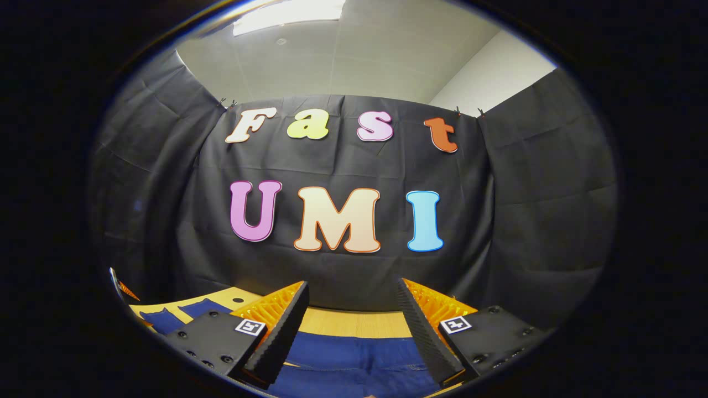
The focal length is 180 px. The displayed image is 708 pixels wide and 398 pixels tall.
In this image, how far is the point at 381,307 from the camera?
71.0 cm

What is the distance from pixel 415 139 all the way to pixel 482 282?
1056 millimetres

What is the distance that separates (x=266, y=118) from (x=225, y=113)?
538mm

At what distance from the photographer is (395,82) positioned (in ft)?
7.00

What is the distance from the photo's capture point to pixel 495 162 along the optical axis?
2.794 feet

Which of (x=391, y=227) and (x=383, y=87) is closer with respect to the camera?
(x=391, y=227)

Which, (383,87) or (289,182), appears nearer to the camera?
(289,182)

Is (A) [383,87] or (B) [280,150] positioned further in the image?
(A) [383,87]

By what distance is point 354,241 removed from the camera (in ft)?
2.51

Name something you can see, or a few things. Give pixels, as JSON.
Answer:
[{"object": "black cloth wall", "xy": [526, 221]}]

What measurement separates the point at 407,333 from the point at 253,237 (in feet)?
2.82

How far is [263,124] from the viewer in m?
0.97

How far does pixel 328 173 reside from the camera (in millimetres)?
864

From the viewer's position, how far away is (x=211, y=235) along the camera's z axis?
2.477 ft

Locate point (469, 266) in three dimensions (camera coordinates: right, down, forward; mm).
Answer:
(624, 392, 767)

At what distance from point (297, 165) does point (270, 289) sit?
0.75 metres

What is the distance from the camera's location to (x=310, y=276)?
735 mm

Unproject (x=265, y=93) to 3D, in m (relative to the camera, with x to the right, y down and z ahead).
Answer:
(-1.638, -2.273, 2.277)
